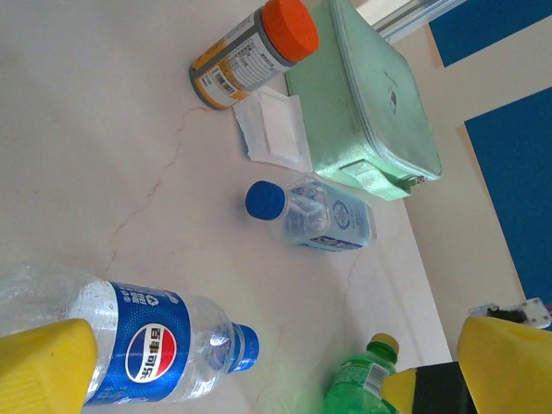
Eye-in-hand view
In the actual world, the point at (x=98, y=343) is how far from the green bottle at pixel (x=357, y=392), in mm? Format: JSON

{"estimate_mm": 245}

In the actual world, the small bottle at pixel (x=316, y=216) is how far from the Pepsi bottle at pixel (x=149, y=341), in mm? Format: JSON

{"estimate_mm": 188}

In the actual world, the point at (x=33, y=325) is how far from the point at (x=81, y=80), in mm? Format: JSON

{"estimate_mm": 174}

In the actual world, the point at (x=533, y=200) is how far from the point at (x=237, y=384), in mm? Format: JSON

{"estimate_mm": 580}

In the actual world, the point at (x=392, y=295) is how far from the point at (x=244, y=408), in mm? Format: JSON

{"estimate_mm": 309}

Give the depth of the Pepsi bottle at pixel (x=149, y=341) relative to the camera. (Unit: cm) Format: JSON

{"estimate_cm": 16.9}

